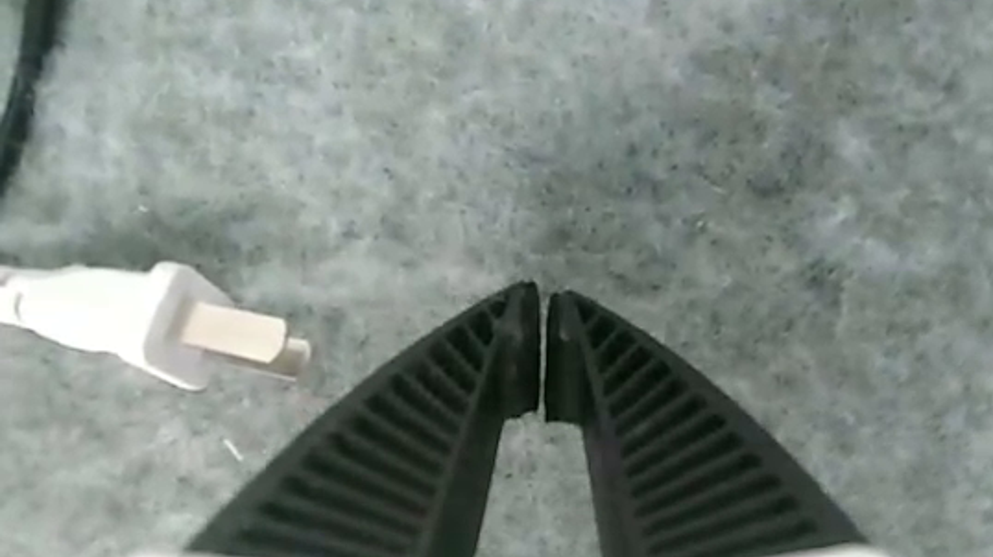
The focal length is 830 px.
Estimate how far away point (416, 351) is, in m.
0.109
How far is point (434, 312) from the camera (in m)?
0.136
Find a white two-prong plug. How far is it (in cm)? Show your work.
Pixel: (167, 318)
Opposite edges: (136, 365), (172, 265)
Apparent span = √((172 - 136)² + (365 - 265)²) = 106 px
True span ≈ 1.4 cm
Distance from the camera = focal length × true span / apparent span = 830 × 1.4 / 106 = 11.0 cm
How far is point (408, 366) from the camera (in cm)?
10.6
